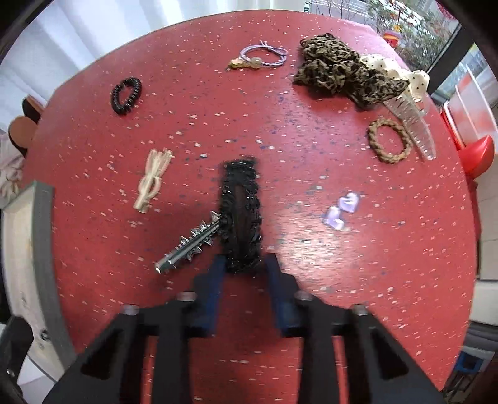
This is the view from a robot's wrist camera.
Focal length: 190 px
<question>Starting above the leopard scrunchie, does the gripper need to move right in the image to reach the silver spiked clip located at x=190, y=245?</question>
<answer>No</answer>
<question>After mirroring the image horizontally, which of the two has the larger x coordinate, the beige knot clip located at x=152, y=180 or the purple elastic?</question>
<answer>The beige knot clip</answer>
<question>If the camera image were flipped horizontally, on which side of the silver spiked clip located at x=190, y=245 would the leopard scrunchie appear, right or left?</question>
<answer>Left</answer>
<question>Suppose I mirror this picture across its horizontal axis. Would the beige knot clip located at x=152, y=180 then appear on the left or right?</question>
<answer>Left</answer>
